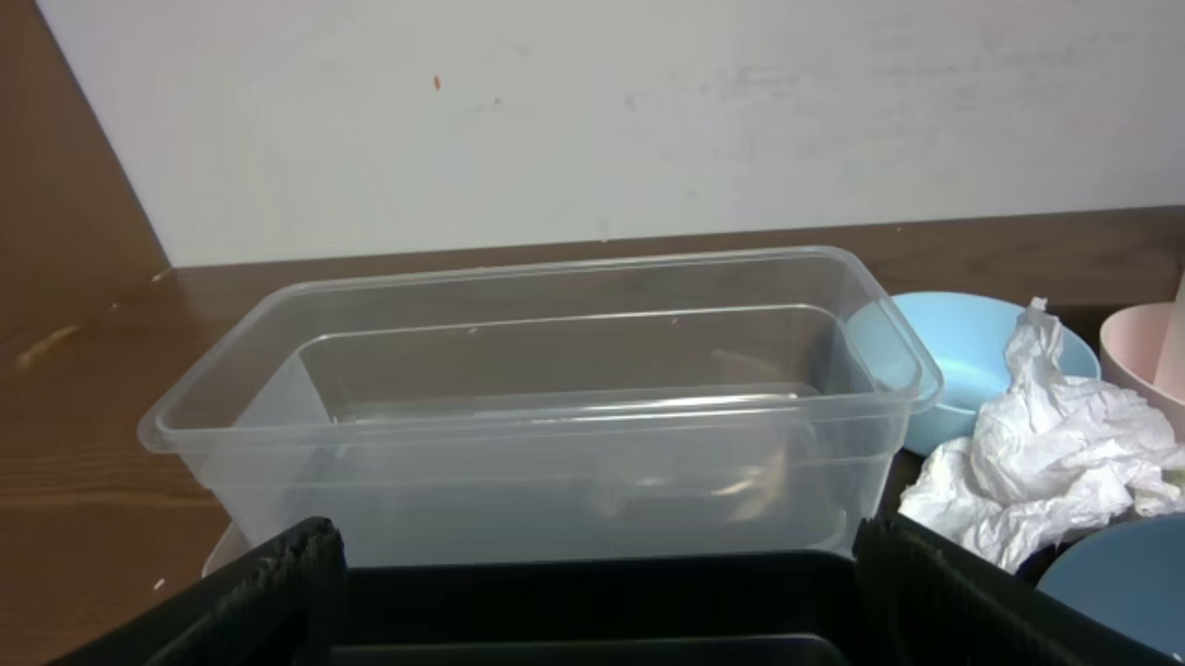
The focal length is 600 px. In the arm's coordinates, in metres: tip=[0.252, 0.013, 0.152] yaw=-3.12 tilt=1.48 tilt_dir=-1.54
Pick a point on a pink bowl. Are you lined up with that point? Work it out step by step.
Pink bowl: pixel (1137, 324)
Where the gripper would land if it went straight down: below the picture
Offset right in the picture ≈ 0.295 m
Offset up in the picture ≈ 0.226 m
Picture right, in the arm's axes = (cos(yaw), sin(yaw)) = (cos(-3.12), sin(-3.12)) = (-1.000, -0.022)
Picture up, in the arm's axes = (-sin(yaw), cos(yaw)) = (0.022, -1.000)
Move = offset right · picture right + offset up · picture up = 0.295 · (-1.000, -0.022) + 0.226 · (0.022, -1.000) = (-0.290, -0.232) m
Goal = tip + move = (0.252, 0.013) + (-0.290, -0.232) = (-0.038, -0.219) m
Distance to move = √((-0.290)² + (-0.232)²) = 0.371 m
Lined up (within 0.02 m)? 0.371 ≥ 0.02, so no
